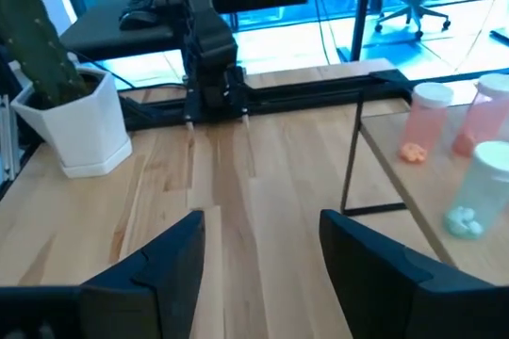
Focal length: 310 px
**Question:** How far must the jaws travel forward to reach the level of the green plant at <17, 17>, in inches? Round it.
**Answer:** About 12 in

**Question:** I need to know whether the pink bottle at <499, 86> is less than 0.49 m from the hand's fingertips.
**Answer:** Yep

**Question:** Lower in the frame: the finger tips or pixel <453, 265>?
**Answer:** Pixel <453, 265>

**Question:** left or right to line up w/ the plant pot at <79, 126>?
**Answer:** Left

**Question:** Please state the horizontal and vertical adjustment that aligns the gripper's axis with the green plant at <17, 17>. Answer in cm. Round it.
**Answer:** Left: 27 cm / up: 10 cm

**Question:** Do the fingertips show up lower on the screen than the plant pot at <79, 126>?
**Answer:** Yep

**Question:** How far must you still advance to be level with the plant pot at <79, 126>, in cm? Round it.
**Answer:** About 34 cm

